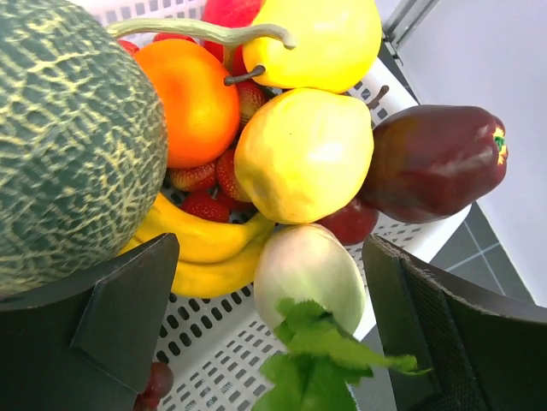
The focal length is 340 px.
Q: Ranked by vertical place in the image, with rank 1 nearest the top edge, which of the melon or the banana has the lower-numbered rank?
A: the melon
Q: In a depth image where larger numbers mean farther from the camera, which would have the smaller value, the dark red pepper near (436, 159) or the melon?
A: the melon
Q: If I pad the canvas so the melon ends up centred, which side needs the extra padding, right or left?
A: left
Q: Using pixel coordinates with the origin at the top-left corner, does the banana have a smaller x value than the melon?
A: no
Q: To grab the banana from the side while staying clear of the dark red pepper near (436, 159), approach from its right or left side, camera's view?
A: left
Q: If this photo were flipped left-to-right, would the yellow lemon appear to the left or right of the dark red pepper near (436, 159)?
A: right
